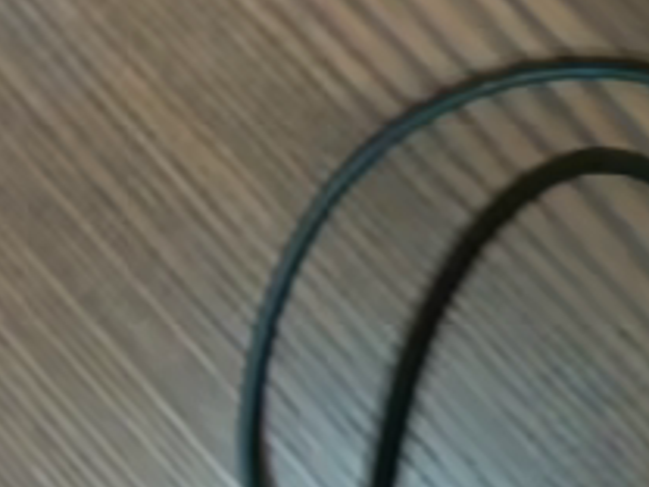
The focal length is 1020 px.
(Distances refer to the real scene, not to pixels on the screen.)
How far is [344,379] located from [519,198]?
49 millimetres

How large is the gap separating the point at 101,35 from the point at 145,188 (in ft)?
0.099

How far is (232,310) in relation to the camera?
20.5 cm

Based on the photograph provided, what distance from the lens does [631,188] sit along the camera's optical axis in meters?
0.172

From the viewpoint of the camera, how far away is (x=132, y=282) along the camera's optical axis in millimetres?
213

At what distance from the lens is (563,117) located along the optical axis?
0.175 meters

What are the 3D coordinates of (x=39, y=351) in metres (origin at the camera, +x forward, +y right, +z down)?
(0.224, -0.057, 0.023)

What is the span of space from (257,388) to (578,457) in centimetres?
6.4

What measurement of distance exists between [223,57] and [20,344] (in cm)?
7.6

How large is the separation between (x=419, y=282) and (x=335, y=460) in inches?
1.58

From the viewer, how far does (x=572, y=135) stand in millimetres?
175

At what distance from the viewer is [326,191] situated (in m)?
0.193

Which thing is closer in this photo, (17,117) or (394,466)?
(394,466)

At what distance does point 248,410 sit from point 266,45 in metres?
0.071

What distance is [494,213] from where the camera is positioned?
0.596 ft

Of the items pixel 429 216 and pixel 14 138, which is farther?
pixel 14 138

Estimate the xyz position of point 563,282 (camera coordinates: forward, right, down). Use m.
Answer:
(0.179, 0.043, 0.007)

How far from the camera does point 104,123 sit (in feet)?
0.693

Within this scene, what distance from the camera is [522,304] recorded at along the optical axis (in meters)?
0.182

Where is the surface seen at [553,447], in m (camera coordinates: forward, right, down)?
(0.183, 0.042, 0.038)

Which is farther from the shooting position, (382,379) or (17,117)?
(17,117)
